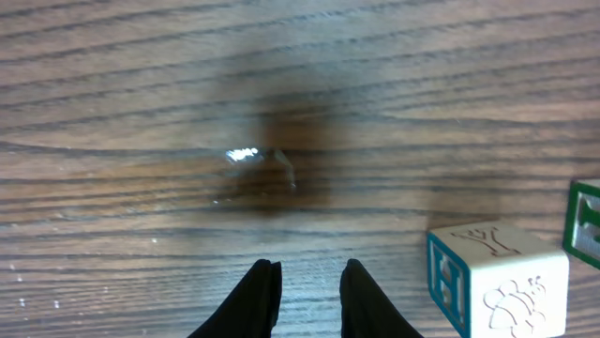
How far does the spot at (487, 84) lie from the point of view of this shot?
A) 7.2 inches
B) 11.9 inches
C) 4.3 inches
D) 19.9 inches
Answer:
C) 4.3 inches
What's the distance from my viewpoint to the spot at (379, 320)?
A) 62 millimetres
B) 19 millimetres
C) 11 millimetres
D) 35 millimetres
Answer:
A) 62 millimetres
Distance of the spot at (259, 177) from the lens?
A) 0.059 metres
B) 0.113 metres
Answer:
B) 0.113 metres
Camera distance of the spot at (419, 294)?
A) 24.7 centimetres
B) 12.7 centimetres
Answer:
B) 12.7 centimetres
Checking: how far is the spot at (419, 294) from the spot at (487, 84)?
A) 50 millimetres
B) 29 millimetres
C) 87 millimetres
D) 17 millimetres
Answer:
C) 87 millimetres
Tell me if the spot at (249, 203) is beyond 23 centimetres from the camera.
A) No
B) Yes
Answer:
A) No
